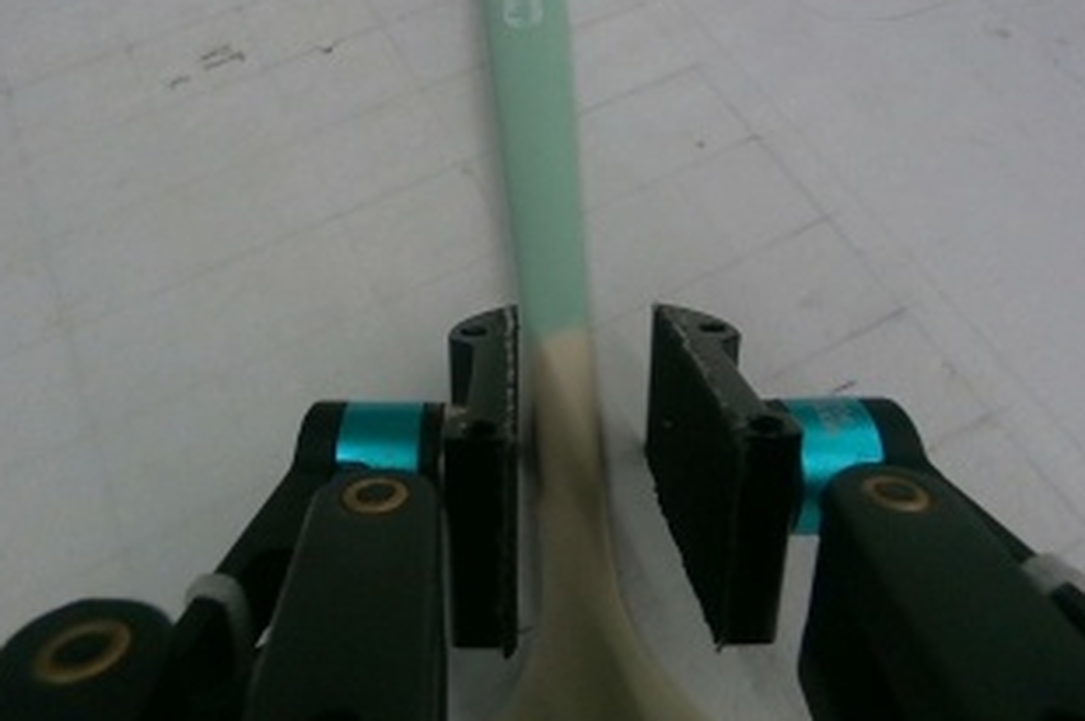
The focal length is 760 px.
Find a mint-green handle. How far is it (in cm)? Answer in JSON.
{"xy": [526, 19], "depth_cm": 14.5}
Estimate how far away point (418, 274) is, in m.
0.123
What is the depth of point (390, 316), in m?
0.120
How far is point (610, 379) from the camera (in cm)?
11.3
